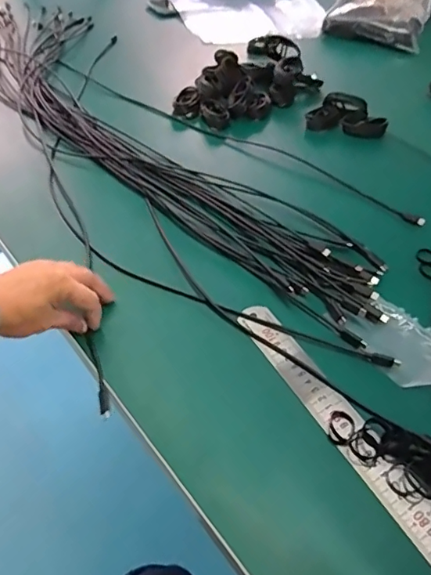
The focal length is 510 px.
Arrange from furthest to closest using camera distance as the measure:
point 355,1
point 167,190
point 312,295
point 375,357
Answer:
point 355,1 > point 167,190 > point 312,295 > point 375,357

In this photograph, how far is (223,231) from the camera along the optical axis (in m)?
0.616

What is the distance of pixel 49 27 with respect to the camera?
3.401 ft

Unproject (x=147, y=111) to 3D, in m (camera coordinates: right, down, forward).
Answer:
(-0.112, -0.290, 0.825)

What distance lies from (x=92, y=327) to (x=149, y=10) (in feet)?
3.246

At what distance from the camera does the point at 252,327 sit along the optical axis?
20.35 inches

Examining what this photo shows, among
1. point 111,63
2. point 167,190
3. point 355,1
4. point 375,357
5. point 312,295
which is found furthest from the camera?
point 355,1

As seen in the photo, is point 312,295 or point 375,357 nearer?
point 375,357

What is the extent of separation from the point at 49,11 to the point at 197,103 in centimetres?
52.2

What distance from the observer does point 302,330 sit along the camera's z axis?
51.9cm

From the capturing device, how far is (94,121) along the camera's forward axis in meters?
0.773

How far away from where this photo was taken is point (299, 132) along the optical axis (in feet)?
2.730

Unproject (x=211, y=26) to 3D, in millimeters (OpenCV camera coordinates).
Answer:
(-9, -608, 1158)

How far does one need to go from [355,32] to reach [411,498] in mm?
1057

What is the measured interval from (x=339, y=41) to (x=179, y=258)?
85.2 cm

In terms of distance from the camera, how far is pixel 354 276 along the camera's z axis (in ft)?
1.861

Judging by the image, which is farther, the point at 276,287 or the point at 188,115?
the point at 188,115

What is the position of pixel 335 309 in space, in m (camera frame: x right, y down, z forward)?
(0.127, 0.023, 0.536)

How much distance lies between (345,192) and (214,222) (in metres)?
0.214

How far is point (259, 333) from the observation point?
1.680ft

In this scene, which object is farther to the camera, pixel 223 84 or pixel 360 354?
pixel 223 84

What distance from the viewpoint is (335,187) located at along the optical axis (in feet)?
2.373

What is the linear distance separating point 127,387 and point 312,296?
218 millimetres
